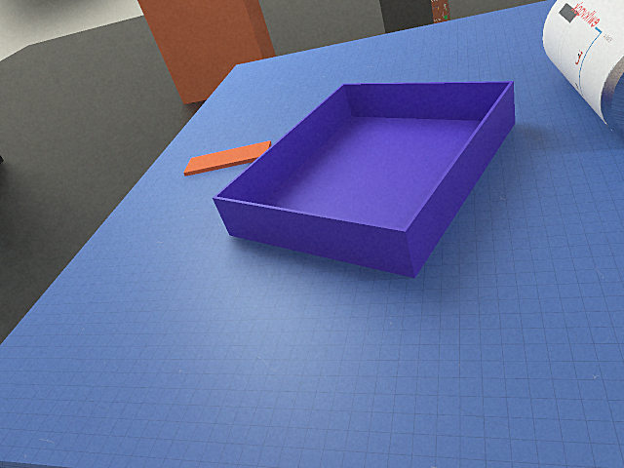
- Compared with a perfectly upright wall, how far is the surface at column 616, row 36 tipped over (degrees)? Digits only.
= 53
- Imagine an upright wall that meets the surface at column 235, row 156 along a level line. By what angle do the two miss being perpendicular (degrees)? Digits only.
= 1
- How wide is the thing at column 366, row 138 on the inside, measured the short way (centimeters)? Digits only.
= 13.1
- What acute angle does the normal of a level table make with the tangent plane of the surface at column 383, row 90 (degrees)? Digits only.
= 0
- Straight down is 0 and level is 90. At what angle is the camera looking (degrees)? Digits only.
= 55
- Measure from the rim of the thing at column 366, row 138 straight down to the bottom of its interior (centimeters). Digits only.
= 2.9
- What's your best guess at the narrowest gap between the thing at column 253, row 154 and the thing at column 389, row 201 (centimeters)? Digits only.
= 3.8
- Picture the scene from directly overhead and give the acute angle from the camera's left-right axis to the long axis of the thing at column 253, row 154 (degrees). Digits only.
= 4
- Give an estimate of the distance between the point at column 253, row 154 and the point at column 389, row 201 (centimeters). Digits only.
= 14.7
